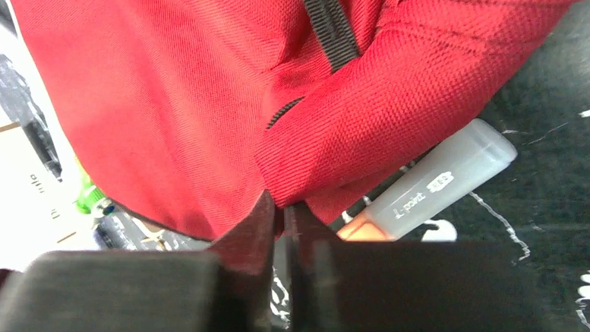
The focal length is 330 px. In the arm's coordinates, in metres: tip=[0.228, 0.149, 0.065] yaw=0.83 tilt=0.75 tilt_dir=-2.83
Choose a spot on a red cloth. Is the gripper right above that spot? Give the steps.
Red cloth: pixel (176, 49)
Going straight down, the gripper lands at: (341, 148)
Error right in the picture ≈ -0.093 m
Error up in the picture ≈ 0.048 m
Picture right, in the arm's axes = (cos(yaw), sin(yaw)) = (cos(0.83), sin(0.83)) = (0.675, 0.738)
Picture up, in the arm's axes = (-sin(yaw), cos(yaw)) = (-0.738, 0.675)
Move = error right × picture right + error up × picture up = -0.093 × (0.675, 0.738) + 0.048 × (-0.738, 0.675) = (-0.098, -0.036) m
Goal = tip + move = (0.228, 0.149) + (-0.098, -0.036) = (0.130, 0.113) m
Distance to move = √((-0.098)² + (-0.036)²) = 0.104 m
Lined up (within 0.02 m)? 0.104 ≥ 0.02, so no
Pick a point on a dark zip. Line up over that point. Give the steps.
Dark zip: pixel (292, 103)
Going straight down, the gripper lands at: (341, 148)
Error right in the picture ≈ 0.001 m
Error up in the picture ≈ 0.042 m
Picture right, in the arm's axes = (cos(yaw), sin(yaw)) = (cos(0.83), sin(0.83)) = (0.675, 0.738)
Picture up, in the arm's axes = (-sin(yaw), cos(yaw)) = (-0.738, 0.675)
Move = error right × picture right + error up × picture up = 0.001 × (0.675, 0.738) + 0.042 × (-0.738, 0.675) = (-0.030, 0.029) m
Goal = tip + move = (0.228, 0.149) + (-0.030, 0.029) = (0.198, 0.178) m
Distance to move = √((-0.030)² + 0.029²) = 0.042 m
Lined up to begin with (within 0.02 m)? 0.042 ≥ 0.02, so no
